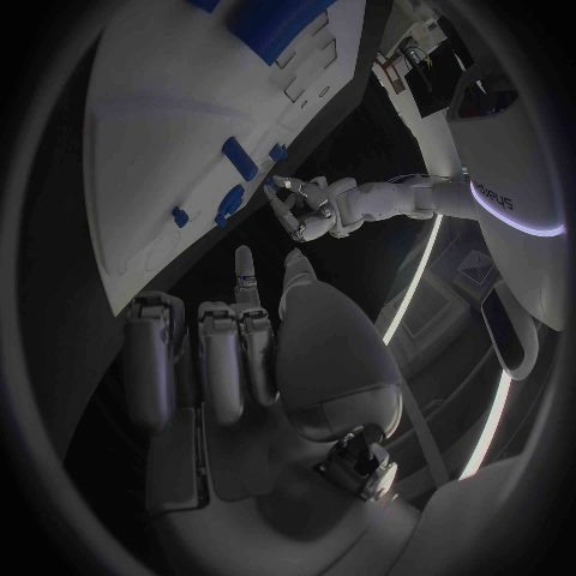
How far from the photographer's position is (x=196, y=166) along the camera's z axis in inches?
4.57

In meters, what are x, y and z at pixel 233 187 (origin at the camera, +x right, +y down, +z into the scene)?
(-0.092, -0.147, 0.272)

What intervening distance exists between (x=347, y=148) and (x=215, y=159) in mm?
754

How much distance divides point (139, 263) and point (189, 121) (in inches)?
5.97

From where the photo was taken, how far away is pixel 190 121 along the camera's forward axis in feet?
0.242

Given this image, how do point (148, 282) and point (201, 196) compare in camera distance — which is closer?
point (201, 196)

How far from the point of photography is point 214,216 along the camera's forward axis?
298 millimetres

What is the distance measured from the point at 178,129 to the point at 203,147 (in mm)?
37

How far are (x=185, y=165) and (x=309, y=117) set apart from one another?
0.287 meters

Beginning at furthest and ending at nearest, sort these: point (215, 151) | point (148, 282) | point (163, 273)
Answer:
point (163, 273) → point (148, 282) → point (215, 151)

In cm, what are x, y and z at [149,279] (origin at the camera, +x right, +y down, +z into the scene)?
(-21.0, -1.0, 20.4)

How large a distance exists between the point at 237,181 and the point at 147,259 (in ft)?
0.599

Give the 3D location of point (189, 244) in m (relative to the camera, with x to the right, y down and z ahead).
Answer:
(-0.181, -0.066, 0.277)

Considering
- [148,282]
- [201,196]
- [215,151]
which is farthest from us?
[148,282]

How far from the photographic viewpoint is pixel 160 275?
0.842 ft

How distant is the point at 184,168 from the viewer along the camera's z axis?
10.4cm

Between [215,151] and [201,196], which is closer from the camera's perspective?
[215,151]

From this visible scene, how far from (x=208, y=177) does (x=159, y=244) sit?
96mm

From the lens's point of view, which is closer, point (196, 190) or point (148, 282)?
point (196, 190)

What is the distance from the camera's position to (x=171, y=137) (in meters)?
0.070

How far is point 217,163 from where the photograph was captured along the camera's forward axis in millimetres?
146

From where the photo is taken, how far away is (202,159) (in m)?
0.116

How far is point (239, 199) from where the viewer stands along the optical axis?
301mm
